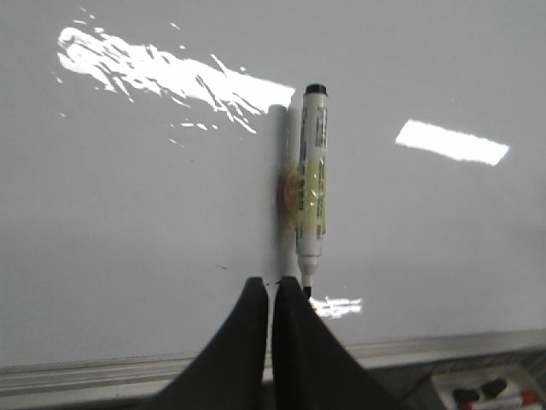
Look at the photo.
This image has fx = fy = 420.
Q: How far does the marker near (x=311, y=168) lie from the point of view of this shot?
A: About 248 millimetres from the camera.
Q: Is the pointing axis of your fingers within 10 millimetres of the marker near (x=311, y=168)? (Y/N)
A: N
